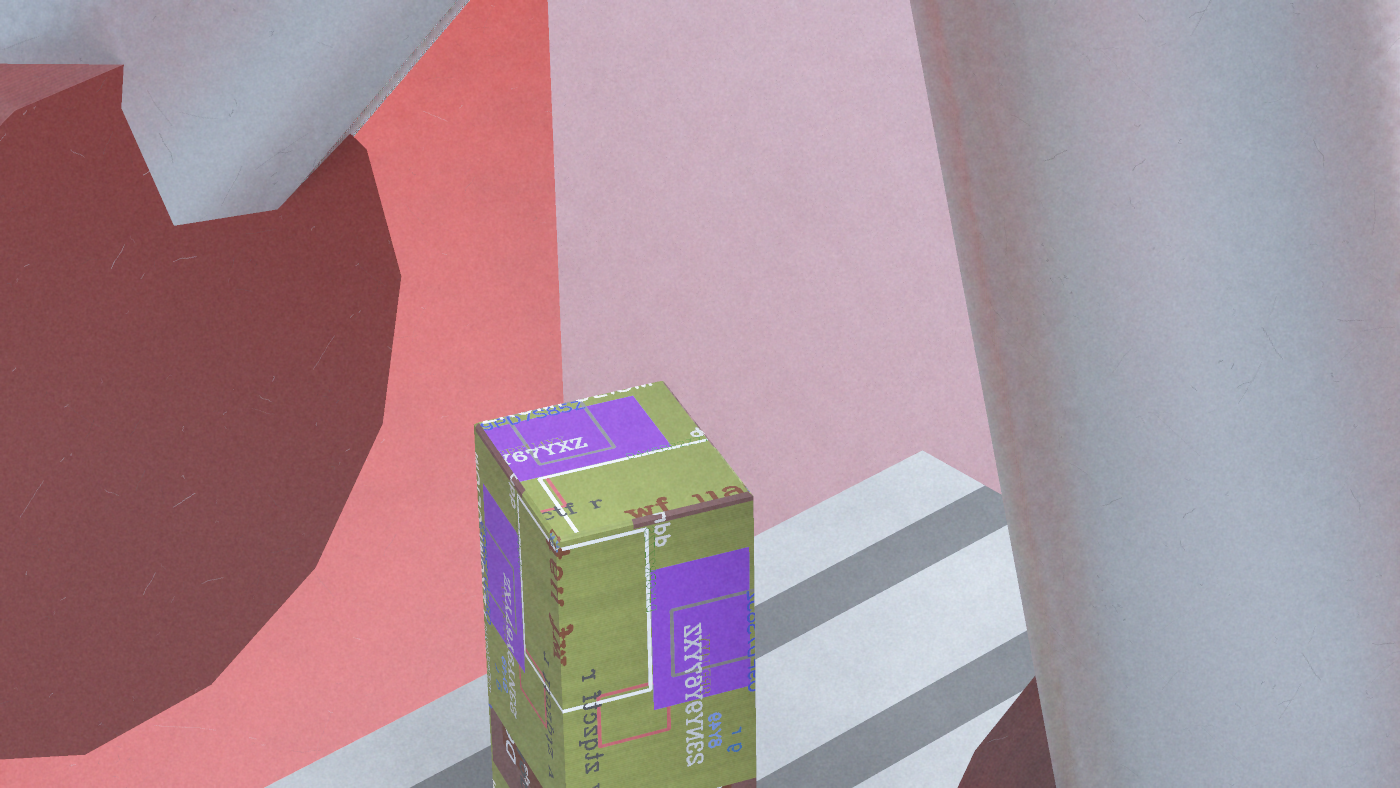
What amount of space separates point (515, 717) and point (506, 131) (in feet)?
7.413

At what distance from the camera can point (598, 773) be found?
79.8cm

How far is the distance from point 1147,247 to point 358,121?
0.382ft

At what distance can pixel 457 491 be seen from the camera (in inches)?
103.72

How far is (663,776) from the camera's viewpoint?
805 mm

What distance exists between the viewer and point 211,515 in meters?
0.542

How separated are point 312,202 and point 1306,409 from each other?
0.506 feet

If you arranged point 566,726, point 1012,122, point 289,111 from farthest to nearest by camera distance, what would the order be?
point 566,726, point 1012,122, point 289,111

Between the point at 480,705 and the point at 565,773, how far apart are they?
247 millimetres

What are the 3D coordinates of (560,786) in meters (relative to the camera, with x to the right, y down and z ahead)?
(-0.028, 0.078, 0.800)

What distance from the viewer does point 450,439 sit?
268.9cm

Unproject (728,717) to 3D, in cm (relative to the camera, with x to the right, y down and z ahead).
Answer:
(0.6, 6.5, 80.4)

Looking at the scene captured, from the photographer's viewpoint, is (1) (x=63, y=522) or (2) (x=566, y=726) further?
(2) (x=566, y=726)

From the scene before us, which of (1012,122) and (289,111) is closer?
(289,111)

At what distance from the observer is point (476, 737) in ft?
3.371

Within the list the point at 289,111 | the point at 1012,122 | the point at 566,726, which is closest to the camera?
the point at 289,111

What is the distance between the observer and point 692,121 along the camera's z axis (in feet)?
7.819

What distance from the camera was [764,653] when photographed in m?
1.057

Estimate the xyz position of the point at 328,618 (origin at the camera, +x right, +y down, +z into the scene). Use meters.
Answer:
(-0.232, 0.140, 2.513)

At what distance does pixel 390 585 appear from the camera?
2543 millimetres

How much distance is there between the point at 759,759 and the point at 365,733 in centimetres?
141.3

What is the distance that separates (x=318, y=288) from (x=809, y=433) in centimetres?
187.1
